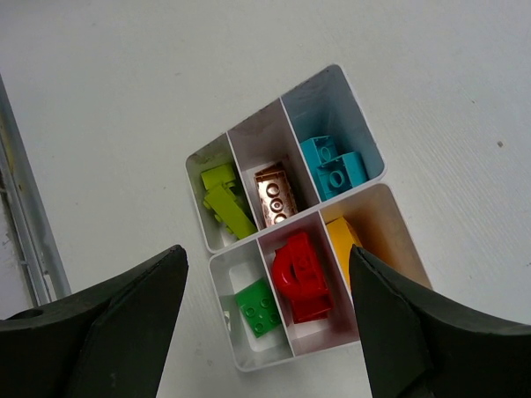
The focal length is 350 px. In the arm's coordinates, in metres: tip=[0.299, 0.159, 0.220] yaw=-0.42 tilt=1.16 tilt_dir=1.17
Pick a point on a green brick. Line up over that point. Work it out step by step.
Green brick: pixel (255, 299)
Where the gripper would land: (281, 281)
Error right in the image ≈ -0.027 m
Error up in the image ≈ -0.012 m
Image right, in the arm's axes = (cos(yaw), sin(yaw)) = (cos(-0.42), sin(-0.42)) = (0.913, -0.408)
Image up, in the arm's axes = (-sin(yaw), cos(yaw)) = (0.408, 0.913)
Move = error right * image right + error up * image up = -0.027 * (0.913, -0.408) + (-0.012) * (0.408, 0.913) = (-0.030, 0.000) m
Goal = tip + move = (0.299, 0.159) + (-0.030, 0.000) = (0.269, 0.159) m
Distance to move = sqrt((-0.030)^2 + 0.000^2) = 0.030 m
Lined up to begin with (within 0.02 m)? 0.030 >= 0.02, so no
